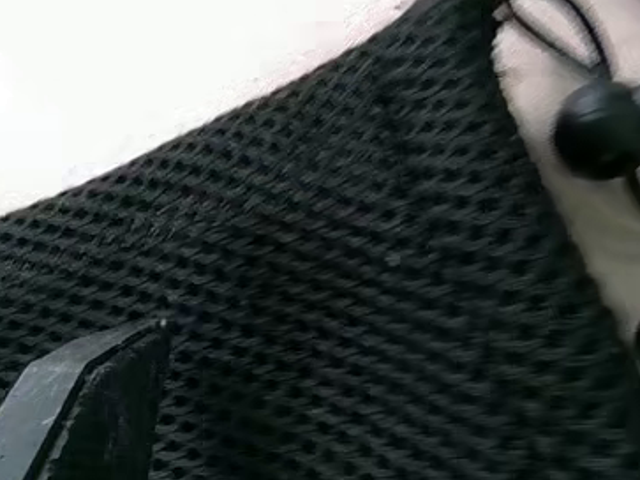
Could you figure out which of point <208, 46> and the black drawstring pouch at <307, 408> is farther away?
Point <208, 46>.

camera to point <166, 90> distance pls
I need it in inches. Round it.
6 in.

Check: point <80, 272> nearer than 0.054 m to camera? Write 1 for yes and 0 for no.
0

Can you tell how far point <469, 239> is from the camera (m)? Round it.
0.10 m.

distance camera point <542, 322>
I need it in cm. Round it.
9 cm.

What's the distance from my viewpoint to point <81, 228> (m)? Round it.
0.12 m.

